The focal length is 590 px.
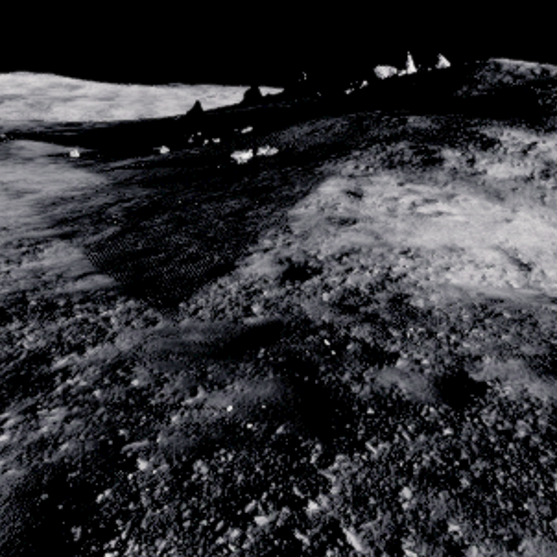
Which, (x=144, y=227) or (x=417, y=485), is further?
(x=144, y=227)

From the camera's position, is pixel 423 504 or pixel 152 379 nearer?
pixel 423 504

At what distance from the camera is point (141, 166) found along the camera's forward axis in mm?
23031

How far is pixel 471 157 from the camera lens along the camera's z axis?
65.4 feet

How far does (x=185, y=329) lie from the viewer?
606 centimetres

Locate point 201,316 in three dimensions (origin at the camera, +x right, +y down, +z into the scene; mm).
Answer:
(-882, 434, 6502)

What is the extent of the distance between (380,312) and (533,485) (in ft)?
11.4

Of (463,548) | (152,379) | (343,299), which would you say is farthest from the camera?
(343,299)

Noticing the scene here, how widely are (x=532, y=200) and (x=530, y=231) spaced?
326 cm

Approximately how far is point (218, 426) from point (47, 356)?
211 centimetres

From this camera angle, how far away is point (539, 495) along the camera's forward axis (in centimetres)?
335

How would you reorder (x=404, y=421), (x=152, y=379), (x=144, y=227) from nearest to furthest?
(x=404, y=421), (x=152, y=379), (x=144, y=227)

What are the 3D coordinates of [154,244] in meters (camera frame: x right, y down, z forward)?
(-2.17, -0.56, 9.96)

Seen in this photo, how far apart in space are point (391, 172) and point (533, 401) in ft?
44.0

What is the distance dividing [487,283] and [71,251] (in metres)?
6.46

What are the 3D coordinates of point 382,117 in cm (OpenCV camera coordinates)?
(445, -725, 2949)

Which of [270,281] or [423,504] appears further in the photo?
[270,281]

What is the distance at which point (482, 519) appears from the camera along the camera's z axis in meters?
3.10

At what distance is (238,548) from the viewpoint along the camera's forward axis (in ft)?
8.95

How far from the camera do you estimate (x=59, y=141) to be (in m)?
45.0

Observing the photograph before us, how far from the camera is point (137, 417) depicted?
4.04 meters

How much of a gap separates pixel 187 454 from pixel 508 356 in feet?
10.4

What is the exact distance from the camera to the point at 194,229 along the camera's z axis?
10828mm
